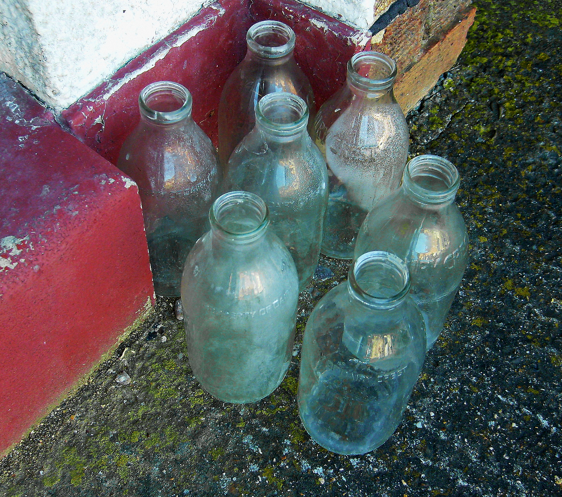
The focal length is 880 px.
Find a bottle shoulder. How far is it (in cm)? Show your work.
Pixel: (367, 330)
Edge pixels: (308, 319), (424, 343)
Apparent span = sqrt((424 - 308)^2 + (343 - 319)^2) = 118 px
Physical span ≈ 8.0 cm
Depth = focal length * physical span / apparent span = 880 * 8.0 / 118 = 59.7 cm
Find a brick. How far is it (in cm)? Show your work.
Pixel: (432, 65)
Edge pixels: (400, 105), (475, 9)
Apparent span = sqrt((475 - 400)^2 + (105 - 9)^2) = 122 px
Physical span ≈ 12.4 cm
Depth = focal length * physical span / apparent span = 880 * 12.4 / 122 = 89.4 cm
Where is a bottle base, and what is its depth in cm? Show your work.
Pixel: (241, 398)
Edge pixels: (208, 393), (276, 388)
Apparent span = sqrt((276 - 208)^2 + (393 - 388)^2) = 68 px
Physical span ≈ 5.3 cm
Depth = focal length * physical span / apparent span = 880 * 5.3 / 68 = 68.6 cm
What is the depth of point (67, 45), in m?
0.617
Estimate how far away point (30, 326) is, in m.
0.596
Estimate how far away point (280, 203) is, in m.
0.663
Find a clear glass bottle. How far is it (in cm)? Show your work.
Pixel: (239, 302)
Edge pixels: (237, 191), (240, 402)
Apparent span = sqrt((240 - 237)^2 + (402 - 191)^2) = 211 px
Physical span ≈ 14.7 cm
Depth = focal length * physical span / apparent span = 880 * 14.7 / 211 = 61.3 cm
